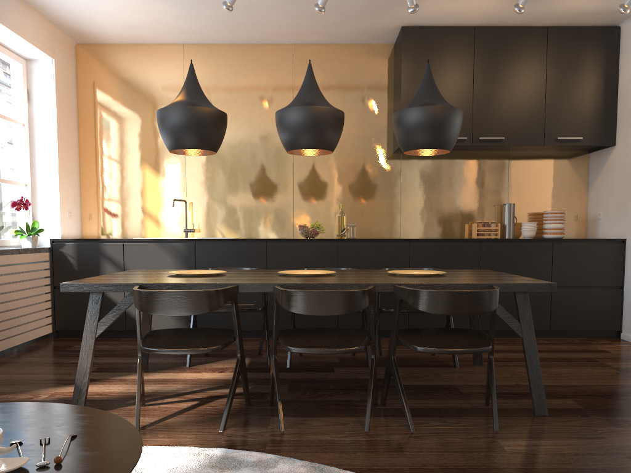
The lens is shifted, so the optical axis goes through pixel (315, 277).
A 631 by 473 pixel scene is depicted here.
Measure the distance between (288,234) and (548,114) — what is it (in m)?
2.65

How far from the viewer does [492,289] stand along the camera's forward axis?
107 inches

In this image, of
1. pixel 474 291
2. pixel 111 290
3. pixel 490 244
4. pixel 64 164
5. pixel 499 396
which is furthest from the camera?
pixel 64 164

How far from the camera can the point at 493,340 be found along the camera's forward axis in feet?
9.07

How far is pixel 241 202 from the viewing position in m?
5.46

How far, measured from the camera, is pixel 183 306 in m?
2.47

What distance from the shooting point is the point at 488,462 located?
7.23 feet

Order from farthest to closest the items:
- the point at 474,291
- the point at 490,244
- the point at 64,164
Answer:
the point at 64,164 > the point at 490,244 > the point at 474,291

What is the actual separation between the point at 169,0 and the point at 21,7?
1.18m

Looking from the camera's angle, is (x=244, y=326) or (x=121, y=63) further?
(x=121, y=63)

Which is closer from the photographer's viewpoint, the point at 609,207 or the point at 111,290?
the point at 111,290

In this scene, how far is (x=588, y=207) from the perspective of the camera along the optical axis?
5435mm

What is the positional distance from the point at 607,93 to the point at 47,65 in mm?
5048

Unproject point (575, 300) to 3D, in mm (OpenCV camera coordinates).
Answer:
(2304, 207, 4822)

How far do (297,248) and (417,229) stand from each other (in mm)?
1388

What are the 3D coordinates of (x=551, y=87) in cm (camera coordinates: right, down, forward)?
(212, -171, 490)

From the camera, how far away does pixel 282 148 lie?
5.41 meters

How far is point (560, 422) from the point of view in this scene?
8.77 ft

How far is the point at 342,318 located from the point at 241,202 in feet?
5.26

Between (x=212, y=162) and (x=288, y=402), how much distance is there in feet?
10.4

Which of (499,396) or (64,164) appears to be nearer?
(499,396)

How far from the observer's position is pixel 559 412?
283 cm

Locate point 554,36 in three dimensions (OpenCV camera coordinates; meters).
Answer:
(2.13, -2.16, 4.87)
